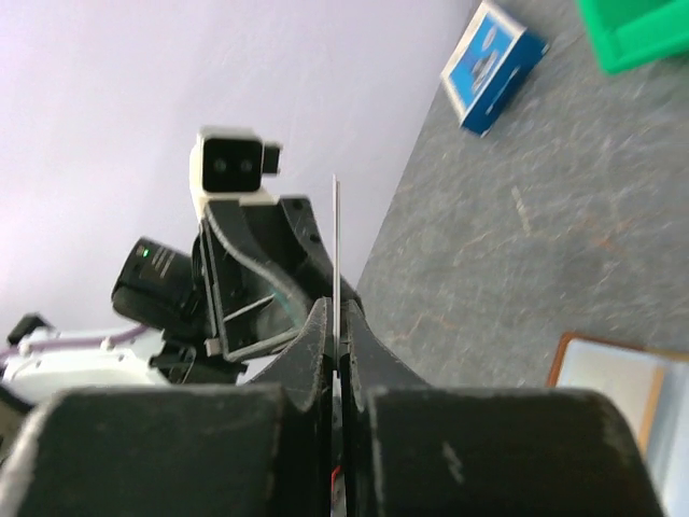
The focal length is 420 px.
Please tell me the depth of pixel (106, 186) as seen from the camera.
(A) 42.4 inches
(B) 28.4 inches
B
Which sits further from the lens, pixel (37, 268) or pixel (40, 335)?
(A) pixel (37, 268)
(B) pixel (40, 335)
A
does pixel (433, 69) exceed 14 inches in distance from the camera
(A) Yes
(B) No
A
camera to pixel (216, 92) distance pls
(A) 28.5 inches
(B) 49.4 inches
A
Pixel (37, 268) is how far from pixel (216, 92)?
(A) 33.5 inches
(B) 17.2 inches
B
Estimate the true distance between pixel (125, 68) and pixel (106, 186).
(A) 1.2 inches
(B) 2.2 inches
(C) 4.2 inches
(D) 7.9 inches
D
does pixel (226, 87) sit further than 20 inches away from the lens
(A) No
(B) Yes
B
